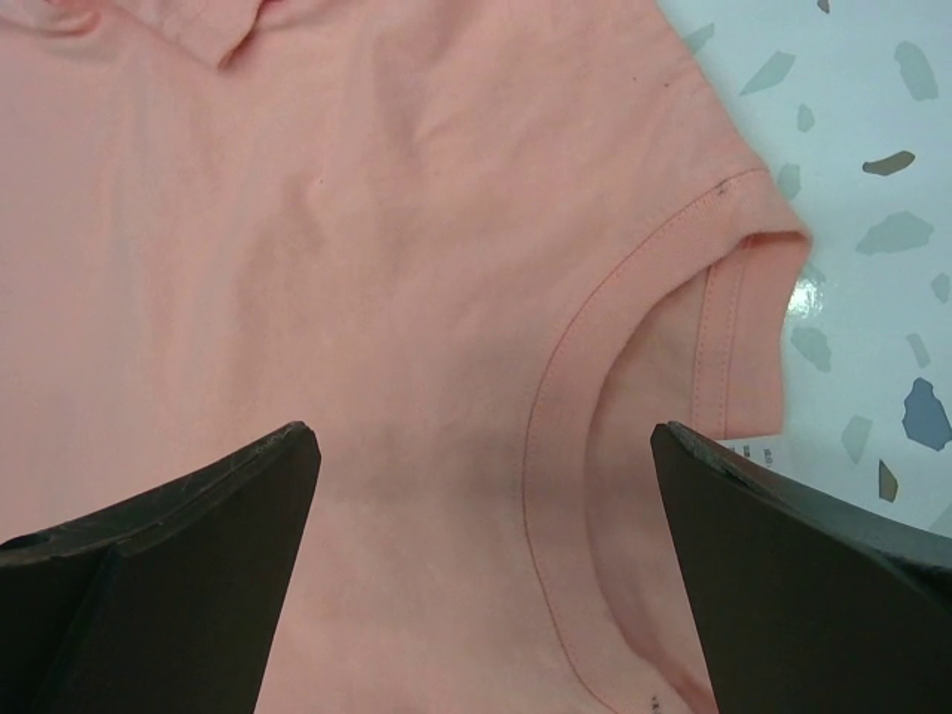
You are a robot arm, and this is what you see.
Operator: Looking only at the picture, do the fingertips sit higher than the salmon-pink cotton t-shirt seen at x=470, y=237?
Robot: no
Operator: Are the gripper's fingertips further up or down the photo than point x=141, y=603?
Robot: up
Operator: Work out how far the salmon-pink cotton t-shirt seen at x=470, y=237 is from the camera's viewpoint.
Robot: roughly 205 mm
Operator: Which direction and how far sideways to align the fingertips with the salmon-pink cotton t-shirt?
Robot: left 5 mm
